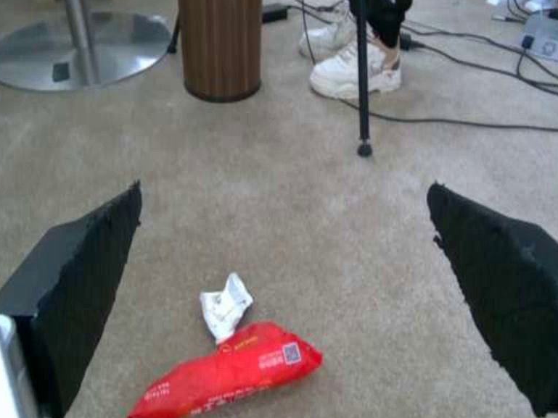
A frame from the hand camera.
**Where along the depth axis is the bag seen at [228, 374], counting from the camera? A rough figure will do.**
About 44 cm.

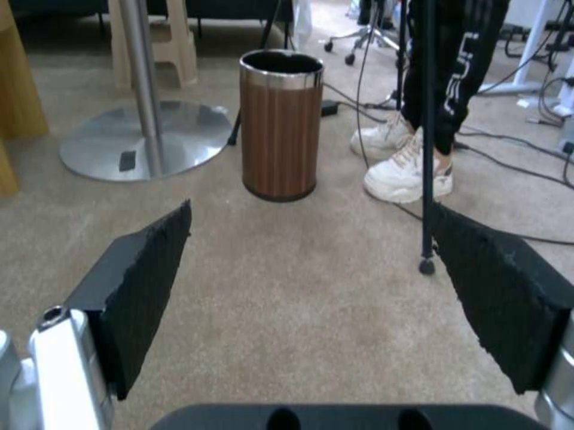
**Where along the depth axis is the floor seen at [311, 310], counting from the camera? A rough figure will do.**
About 56 cm.

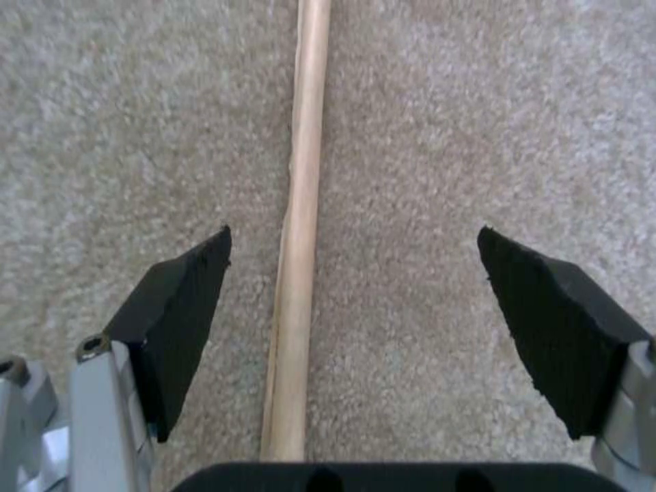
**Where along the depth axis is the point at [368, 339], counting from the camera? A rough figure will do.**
About 15 cm.

